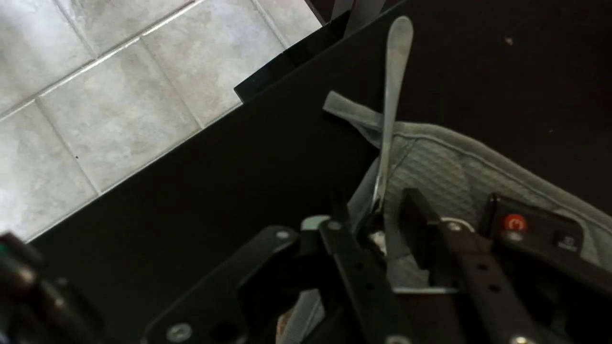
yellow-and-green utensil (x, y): Yellow-and-green utensil not visible.
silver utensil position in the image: (392, 84)
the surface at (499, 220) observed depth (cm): 15
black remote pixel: (535, 223)
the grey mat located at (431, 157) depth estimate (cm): 17
